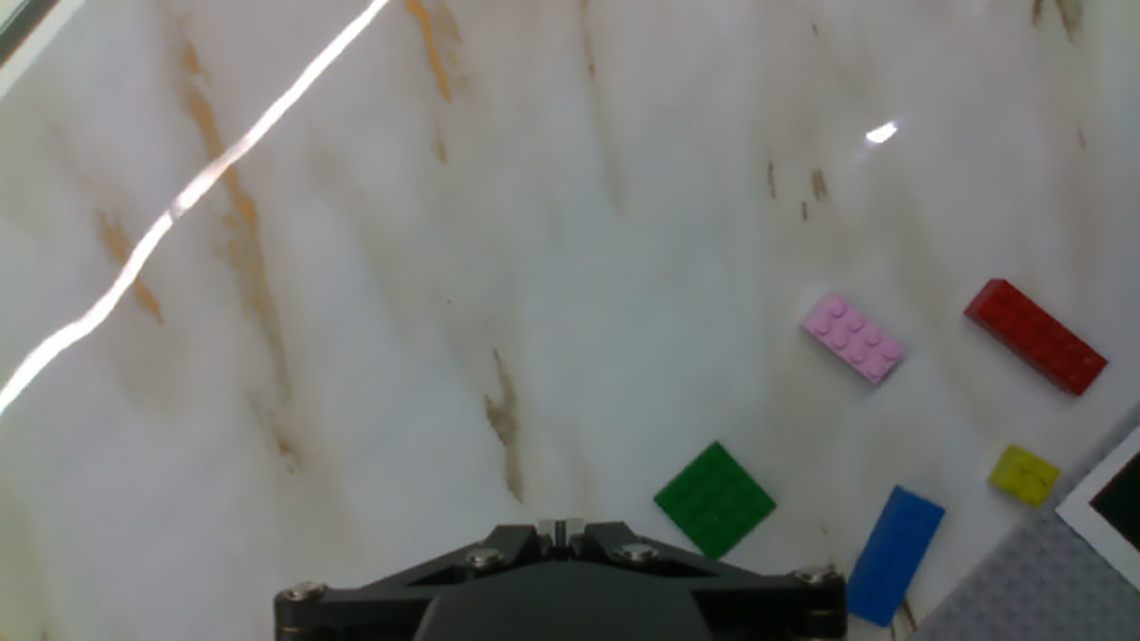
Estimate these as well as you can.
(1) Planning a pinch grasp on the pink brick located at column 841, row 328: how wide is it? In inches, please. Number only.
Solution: 0.6
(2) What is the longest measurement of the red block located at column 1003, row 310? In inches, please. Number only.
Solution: 2.0
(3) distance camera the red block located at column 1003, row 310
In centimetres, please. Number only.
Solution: 28.4
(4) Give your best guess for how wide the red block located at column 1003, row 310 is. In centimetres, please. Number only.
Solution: 1.7
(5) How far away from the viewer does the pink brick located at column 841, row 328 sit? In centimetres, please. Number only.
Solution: 28.6
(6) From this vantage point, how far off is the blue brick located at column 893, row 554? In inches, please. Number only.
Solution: 11.4
